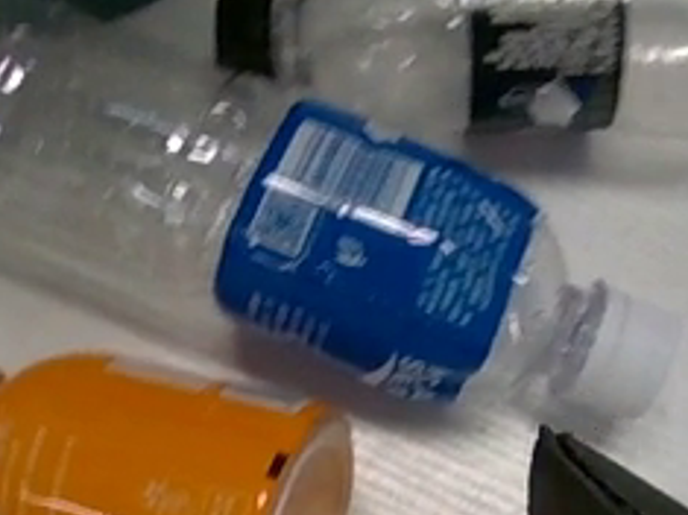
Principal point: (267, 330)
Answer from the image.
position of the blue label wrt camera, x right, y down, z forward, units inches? (1.0, -0.7, 10.9)
